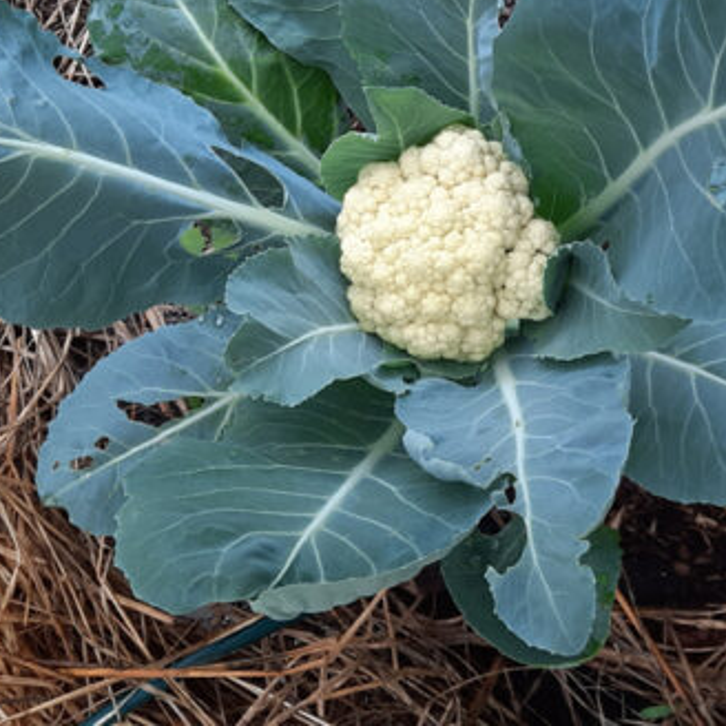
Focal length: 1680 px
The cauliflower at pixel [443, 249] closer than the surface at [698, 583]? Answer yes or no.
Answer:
yes
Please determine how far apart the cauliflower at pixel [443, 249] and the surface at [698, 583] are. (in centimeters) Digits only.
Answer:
36.9
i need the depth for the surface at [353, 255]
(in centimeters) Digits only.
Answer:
104.9
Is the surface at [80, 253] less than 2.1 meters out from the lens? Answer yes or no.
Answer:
yes
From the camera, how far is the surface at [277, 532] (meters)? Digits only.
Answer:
0.979
